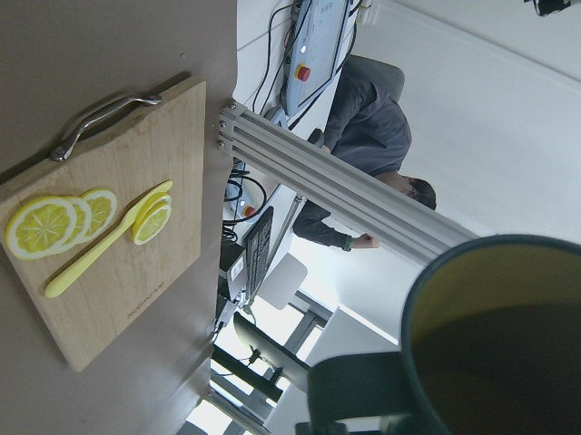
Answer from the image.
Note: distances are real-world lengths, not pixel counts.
Q: Let me check the distance from the point at 339,124 to the point at 3,188. Roughly is fine.
A: My estimate is 124 cm.
Q: Let me check the distance from the point at 283,106 to the point at 321,21. Roughly is fine.
A: My estimate is 19 cm.
Q: Let me check the distance from the point at 36,343 to the point at 96,99. Roughly is fine.
A: My estimate is 28 cm.
Q: How far into the scene is the point at 3,188, counting from the camera? Roughly is fine.
A: Roughly 31 cm.
Q: Determine whether the point at 339,124 or the point at 283,106 is closer to the camera.
A: Looks like the point at 283,106.
Q: How far does the camera sit from the point at 96,99? Roughly is fine.
A: It's about 35 cm away.
Q: Give me the range from the camera to the point at 136,363. Roughly is fine.
A: Approximately 73 cm.
Q: Compute the depth of the point at 36,343 in camera coordinates. Roughly is fine.
A: That's 46 cm.
